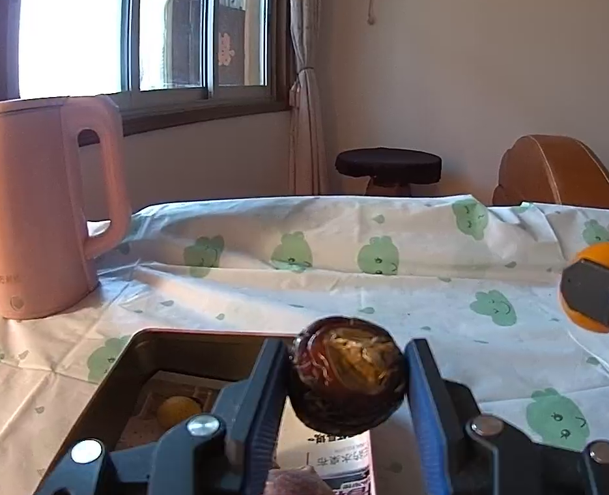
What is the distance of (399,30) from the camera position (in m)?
2.22

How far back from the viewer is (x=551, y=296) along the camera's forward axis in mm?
353

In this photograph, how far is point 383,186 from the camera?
2.12 meters

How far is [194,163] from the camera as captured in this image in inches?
64.66

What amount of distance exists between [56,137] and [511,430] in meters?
0.41

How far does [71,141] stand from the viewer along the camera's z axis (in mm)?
341

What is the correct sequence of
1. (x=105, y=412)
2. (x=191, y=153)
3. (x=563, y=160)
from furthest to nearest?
(x=191, y=153) > (x=563, y=160) > (x=105, y=412)

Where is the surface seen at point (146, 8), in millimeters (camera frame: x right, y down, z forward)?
(-667, -960, 1315)

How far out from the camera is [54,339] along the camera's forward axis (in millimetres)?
304

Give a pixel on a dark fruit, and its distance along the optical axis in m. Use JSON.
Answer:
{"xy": [349, 374], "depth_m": 0.103}

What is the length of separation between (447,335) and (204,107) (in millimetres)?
1590

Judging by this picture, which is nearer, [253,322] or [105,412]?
[105,412]

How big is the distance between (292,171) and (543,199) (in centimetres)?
155.2

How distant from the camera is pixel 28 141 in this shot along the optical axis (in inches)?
11.77

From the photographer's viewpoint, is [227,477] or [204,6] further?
[204,6]

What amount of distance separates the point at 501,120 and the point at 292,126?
131.0 cm

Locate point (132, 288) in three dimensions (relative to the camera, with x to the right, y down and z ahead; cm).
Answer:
(-18.2, 4.3, 39.2)

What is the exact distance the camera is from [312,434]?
0.710ft

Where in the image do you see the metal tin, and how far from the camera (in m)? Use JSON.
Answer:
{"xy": [174, 348], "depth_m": 0.254}
